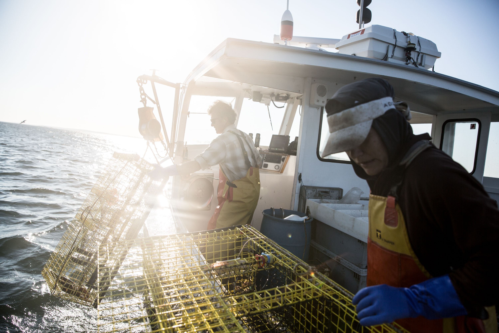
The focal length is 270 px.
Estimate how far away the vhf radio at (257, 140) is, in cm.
621.1
